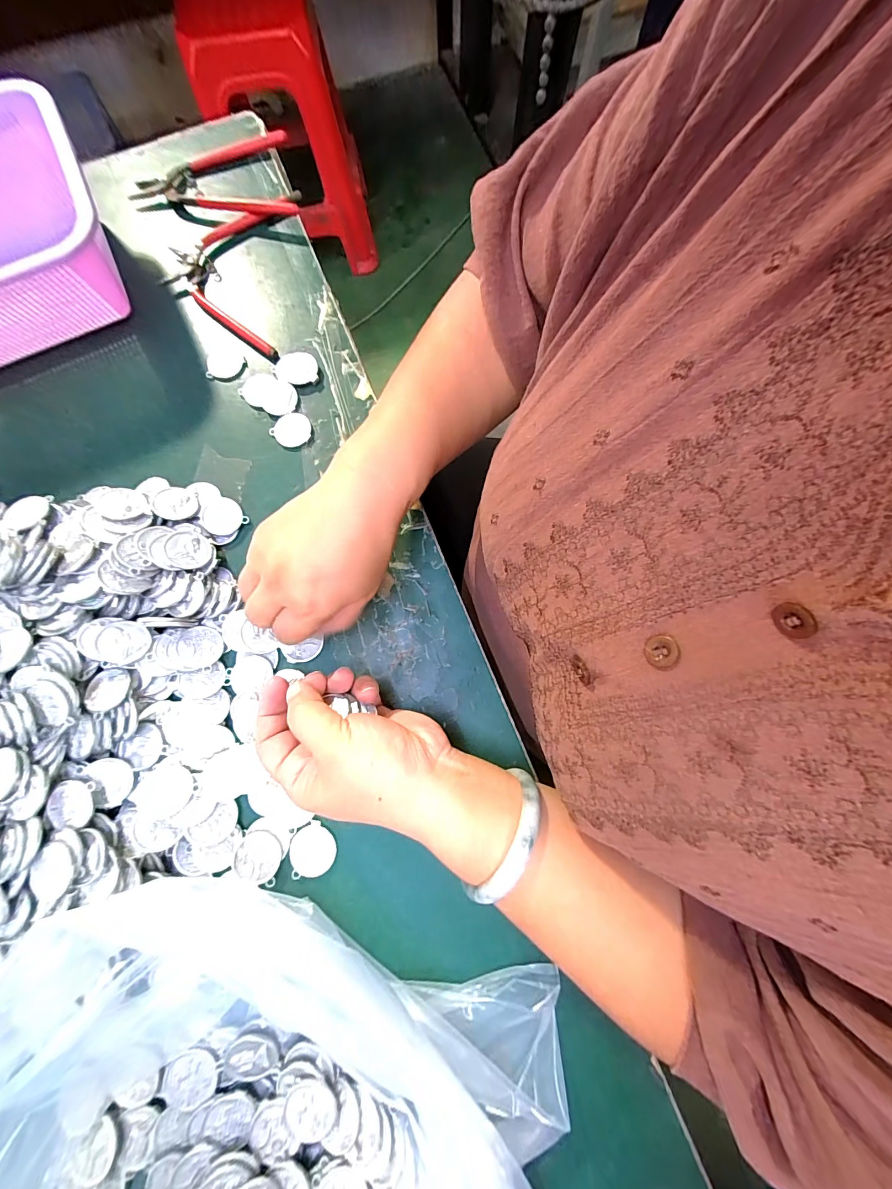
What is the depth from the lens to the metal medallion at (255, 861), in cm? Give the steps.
Edges: (271, 831), (246, 881)
True span parallel to the image plane ≈ 3.6 cm
Span in the image = sqrt((271 - 246)^2 + (881 - 831)^2) = 56 px
Focal length ≈ 390 px
Depth = focal length * true span / span in the image = 390 * 3.6 / 56 = 25.1 cm
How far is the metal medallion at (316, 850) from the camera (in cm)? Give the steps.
Edges: (313, 820), (313, 878)
True span parallel to the image plane ≈ 3.8 cm
Span in the image = 878 - 820 = 58 px
Depth = focal length * true span / span in the image = 390 * 3.8 / 58 = 25.6 cm
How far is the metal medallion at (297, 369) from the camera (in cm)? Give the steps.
Edges: (274, 369), (319, 369)
True span parallel to the image plane ≈ 3.8 cm
Span in the image = 319 - 274 = 45 px
Depth = focal length * true span / span in the image = 390 * 3.8 / 45 = 32.9 cm
